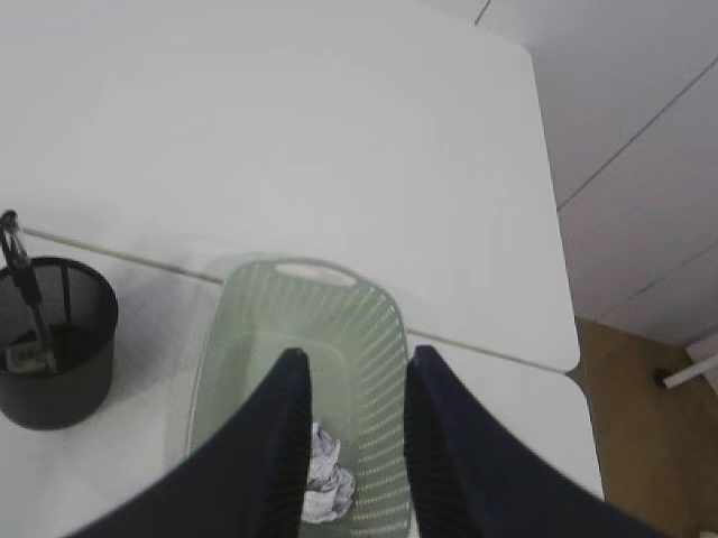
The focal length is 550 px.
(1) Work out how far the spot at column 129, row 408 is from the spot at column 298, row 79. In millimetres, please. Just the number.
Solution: 450
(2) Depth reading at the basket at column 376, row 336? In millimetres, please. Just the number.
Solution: 477
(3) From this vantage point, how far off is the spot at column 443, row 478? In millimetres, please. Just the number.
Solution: 79
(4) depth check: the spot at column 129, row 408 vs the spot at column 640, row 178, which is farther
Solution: spot at column 640, row 178
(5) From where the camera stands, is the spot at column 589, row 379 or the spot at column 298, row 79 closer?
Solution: spot at column 298, row 79
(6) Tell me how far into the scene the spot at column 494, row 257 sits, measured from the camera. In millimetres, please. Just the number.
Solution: 656
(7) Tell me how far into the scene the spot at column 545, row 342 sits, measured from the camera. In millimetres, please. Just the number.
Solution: 612
